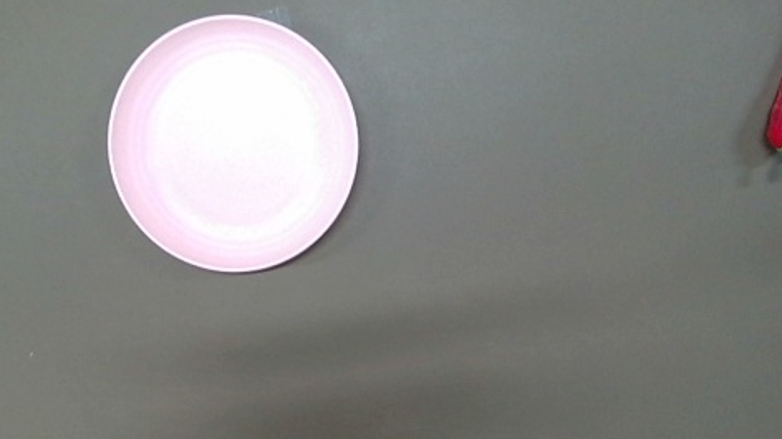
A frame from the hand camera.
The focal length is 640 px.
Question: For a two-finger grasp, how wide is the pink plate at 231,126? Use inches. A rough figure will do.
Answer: 8 inches

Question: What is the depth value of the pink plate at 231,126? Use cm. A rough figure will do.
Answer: 51 centimeters

